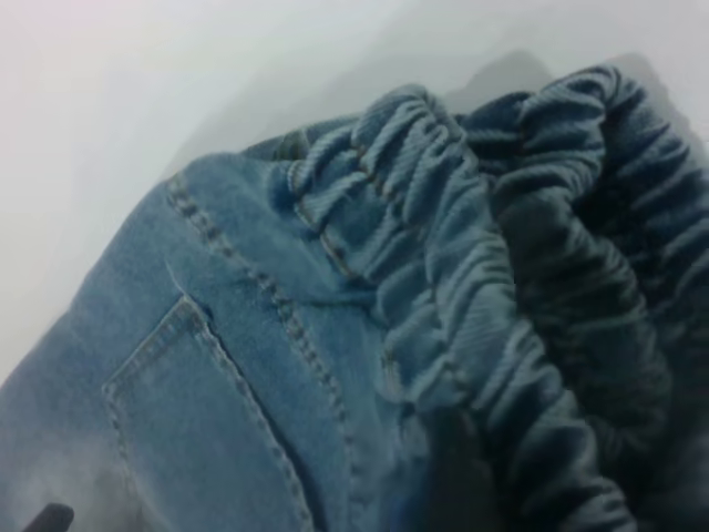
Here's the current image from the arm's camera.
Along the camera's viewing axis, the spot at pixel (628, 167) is 5.6 in out.
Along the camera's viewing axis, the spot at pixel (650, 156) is 5.5 in out.
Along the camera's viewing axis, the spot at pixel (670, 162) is 5.4 in out.
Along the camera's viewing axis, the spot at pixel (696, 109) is 5.4 in out.
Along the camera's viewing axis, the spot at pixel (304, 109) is 8.3 in out.
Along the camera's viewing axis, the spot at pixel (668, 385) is 5.6 in out.
